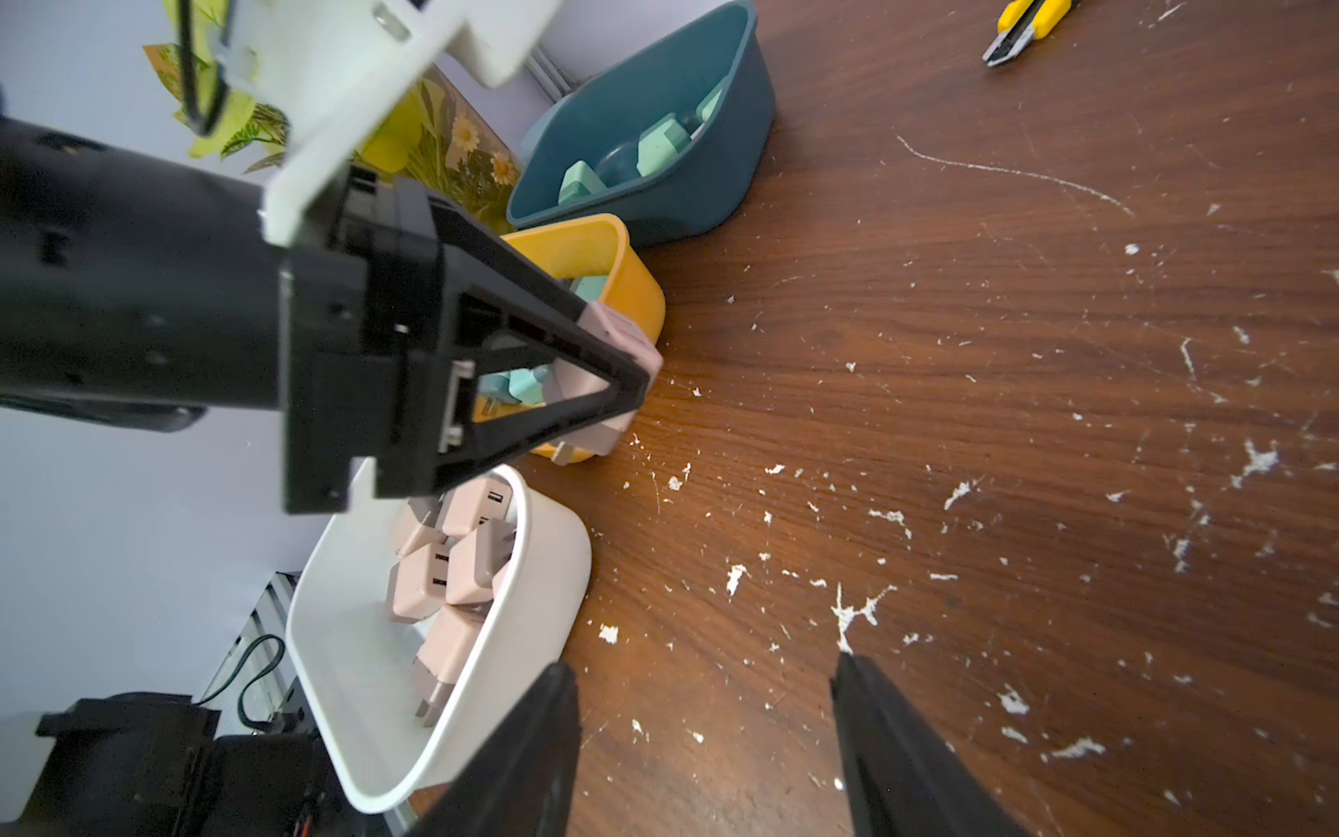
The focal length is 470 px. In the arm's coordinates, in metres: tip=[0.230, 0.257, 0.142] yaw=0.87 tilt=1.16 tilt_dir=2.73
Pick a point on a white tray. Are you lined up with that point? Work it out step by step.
White tray: at (351, 649)
Spot straight below the gripper: (873, 731)
Gap right in the image ≈ -0.353 m
Gap up in the image ≈ 0.053 m
Image right, in the arm's axes = (cos(yaw), sin(yaw)) = (cos(0.87), sin(0.87)) = (0.645, 0.764)
Image up, in the arm's axes = (-sin(yaw), cos(yaw)) = (-0.764, 0.645)
Move = gap right × image right + gap up × image up = -0.353 × (0.645, 0.764) + 0.053 × (-0.764, 0.645) = (-0.268, -0.236) m
New position = tip + move = (0.230, 0.257) + (-0.268, -0.236) = (-0.038, 0.021) m
Length of the move = √((-0.268)² + (-0.236)²) = 0.357 m
Lined up (within 0.02 m)? 0.357 ≥ 0.02, so no
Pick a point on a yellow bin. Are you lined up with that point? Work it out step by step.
Yellow bin: at (574, 248)
Spot straight below the gripper: (873, 731)
Gap right in the image ≈ -0.146 m
Gap up in the image ≈ 0.302 m
Image right, in the arm's axes = (cos(yaw), sin(yaw)) = (cos(0.87), sin(0.87)) = (0.645, 0.764)
Image up, in the arm's axes = (-sin(yaw), cos(yaw)) = (-0.764, 0.645)
Move = gap right × image right + gap up × image up = -0.146 × (0.645, 0.764) + 0.302 × (-0.764, 0.645) = (-0.325, 0.083) m
New position = tip + move = (0.230, 0.257) + (-0.325, 0.083) = (-0.095, 0.340) m
Length of the move = √((-0.325)² + 0.083²) = 0.335 m
Lined up (within 0.02 m)? 0.335 ≥ 0.02, so no
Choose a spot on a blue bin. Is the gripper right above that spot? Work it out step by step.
Blue bin: at (671, 204)
Spot straight below the gripper: (873, 731)
Gap right in the image ≈ -0.059 m
Gap up in the image ≈ 0.297 m
Image right, in the arm's axes = (cos(yaw), sin(yaw)) = (cos(0.87), sin(0.87)) = (0.645, 0.764)
Image up, in the arm's axes = (-sin(yaw), cos(yaw)) = (-0.764, 0.645)
Move = gap right × image right + gap up × image up = -0.059 × (0.645, 0.764) + 0.297 × (-0.764, 0.645) = (-0.265, 0.146) m
New position = tip + move = (0.230, 0.257) + (-0.265, 0.146) = (-0.035, 0.403) m
Length of the move = √((-0.265)² + 0.146²) = 0.303 m
Lined up (within 0.02 m)? 0.303 ≥ 0.02, so no
